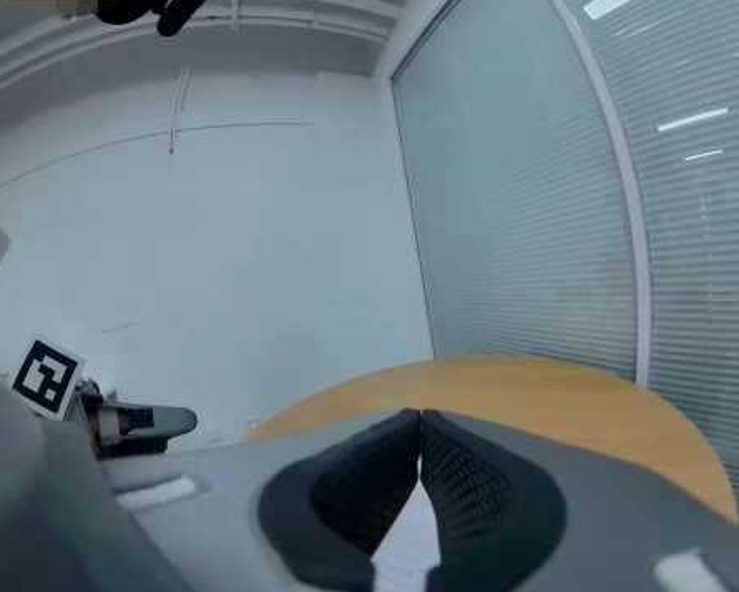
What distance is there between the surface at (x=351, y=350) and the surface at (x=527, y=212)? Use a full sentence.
Taking depth into account, the surface at (x=351, y=350) and the surface at (x=527, y=212) are 4.0 feet apart.
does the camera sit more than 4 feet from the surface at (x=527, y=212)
no
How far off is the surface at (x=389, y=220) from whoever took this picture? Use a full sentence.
The range from the camera to the surface at (x=389, y=220) is 5.4 feet.
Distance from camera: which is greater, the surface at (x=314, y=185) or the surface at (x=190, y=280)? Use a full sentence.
Comparing the surface at (x=314, y=185) with the surface at (x=190, y=280), the object at greater depth is the surface at (x=314, y=185).
